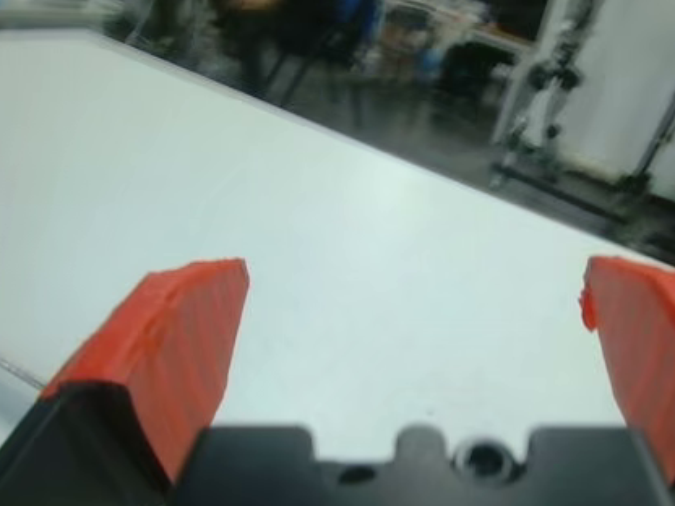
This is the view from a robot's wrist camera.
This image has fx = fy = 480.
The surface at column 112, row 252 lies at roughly 0.38 m from the camera.
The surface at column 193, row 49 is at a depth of 3.11 m.
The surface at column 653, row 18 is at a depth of 2.11 m.
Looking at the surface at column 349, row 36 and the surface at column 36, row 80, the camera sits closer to the surface at column 36, row 80.
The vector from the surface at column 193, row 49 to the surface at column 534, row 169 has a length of 2.06 m.
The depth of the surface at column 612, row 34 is 2.22 m.
